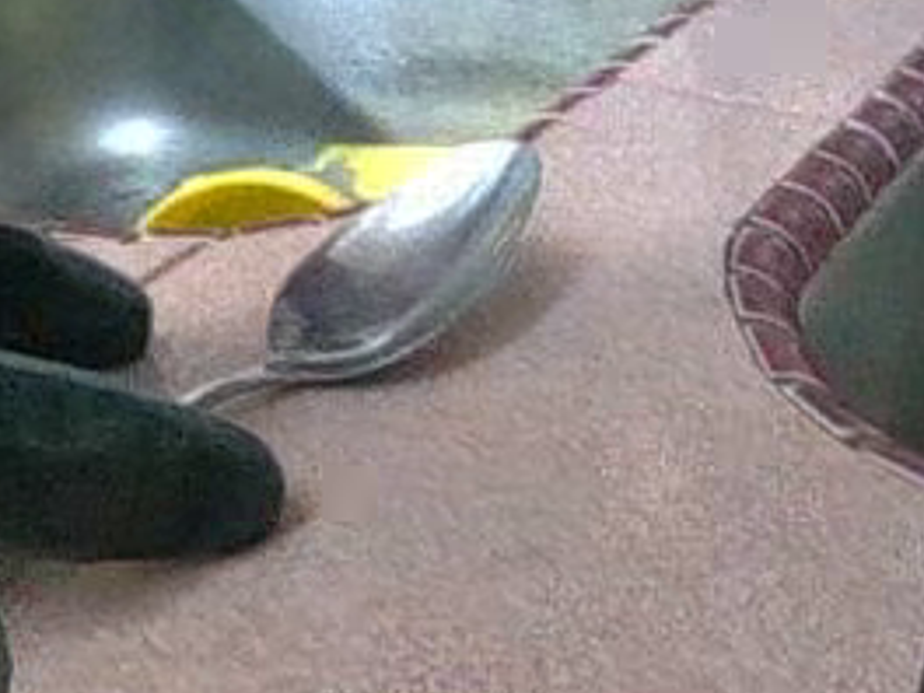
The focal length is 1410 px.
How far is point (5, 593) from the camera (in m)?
0.224
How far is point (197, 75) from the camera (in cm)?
69.4
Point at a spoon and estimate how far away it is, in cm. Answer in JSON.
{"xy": [428, 253], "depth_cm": 26.0}
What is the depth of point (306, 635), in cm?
21.0
